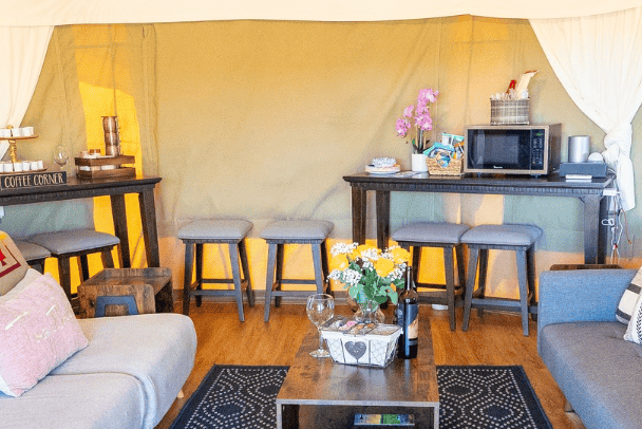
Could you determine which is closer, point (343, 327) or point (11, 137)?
point (343, 327)

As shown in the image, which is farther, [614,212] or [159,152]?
[159,152]

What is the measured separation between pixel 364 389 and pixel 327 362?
0.95 feet

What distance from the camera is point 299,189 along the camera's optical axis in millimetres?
5272

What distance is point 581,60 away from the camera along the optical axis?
4584mm

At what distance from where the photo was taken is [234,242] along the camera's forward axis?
15.7 feet

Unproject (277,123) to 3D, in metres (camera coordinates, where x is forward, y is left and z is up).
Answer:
(5.25, 0.30, 0.64)

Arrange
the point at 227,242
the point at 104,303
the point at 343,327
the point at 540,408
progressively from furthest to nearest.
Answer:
the point at 227,242, the point at 104,303, the point at 540,408, the point at 343,327

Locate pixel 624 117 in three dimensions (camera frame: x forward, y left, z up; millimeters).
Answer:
(4416, -1873, 591)

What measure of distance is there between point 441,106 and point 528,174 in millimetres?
912

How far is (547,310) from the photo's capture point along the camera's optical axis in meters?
3.35

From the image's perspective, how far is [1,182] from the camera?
4.67 m

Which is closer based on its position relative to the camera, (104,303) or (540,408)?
(540,408)

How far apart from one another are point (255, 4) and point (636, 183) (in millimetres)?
2784

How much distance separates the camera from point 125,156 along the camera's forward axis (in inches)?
200

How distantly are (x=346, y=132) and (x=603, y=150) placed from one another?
174cm

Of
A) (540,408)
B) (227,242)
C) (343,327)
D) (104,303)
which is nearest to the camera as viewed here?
(343,327)

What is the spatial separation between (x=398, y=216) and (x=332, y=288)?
718mm

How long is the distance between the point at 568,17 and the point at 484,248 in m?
1.53

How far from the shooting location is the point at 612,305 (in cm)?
326

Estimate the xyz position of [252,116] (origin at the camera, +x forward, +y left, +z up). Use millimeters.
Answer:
(5270, 475, 683)

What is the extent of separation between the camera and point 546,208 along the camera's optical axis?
486 cm

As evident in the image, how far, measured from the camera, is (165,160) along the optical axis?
5399mm
